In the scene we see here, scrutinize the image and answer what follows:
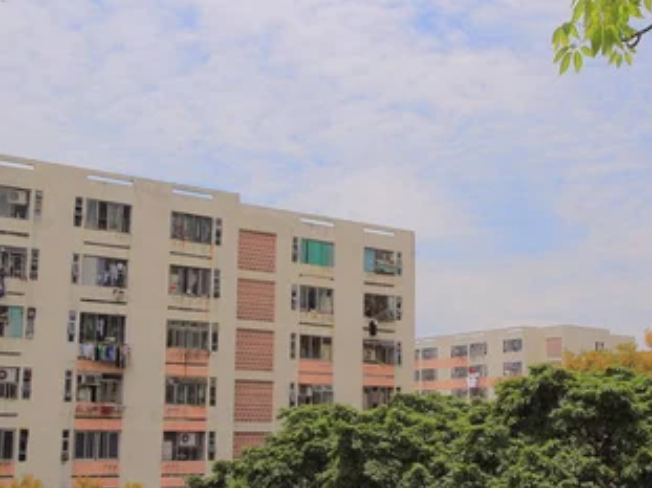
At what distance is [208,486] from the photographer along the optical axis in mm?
17570

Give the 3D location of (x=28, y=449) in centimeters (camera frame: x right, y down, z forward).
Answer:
(-851, 589, 2510)

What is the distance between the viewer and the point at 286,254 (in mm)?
30462

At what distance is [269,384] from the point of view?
29.5m

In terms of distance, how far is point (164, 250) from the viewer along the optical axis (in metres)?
28.1

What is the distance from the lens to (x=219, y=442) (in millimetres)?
28203

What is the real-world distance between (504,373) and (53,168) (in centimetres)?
4016

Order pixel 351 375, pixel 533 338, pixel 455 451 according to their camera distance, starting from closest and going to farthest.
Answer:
pixel 455 451
pixel 351 375
pixel 533 338

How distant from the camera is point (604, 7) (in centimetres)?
442

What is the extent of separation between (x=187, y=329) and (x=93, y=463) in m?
5.03

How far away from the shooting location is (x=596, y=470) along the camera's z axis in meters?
13.3

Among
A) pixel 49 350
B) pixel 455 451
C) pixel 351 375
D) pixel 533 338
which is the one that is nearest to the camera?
pixel 455 451

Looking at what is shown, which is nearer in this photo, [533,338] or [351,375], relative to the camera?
[351,375]

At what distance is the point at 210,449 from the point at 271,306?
5180mm

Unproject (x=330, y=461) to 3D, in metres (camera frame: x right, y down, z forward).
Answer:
(0.08, 4.02, 15.97)

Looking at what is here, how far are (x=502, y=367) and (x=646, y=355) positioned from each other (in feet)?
108

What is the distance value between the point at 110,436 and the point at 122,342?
2871 millimetres

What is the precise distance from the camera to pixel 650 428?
14063 mm

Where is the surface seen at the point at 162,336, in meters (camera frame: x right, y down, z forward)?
(-5.15, 2.92, 27.70)

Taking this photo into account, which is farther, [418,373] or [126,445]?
[418,373]

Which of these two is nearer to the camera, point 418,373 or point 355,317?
point 355,317

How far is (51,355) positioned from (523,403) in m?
15.9

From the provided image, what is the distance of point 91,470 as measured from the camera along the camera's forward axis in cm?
2604
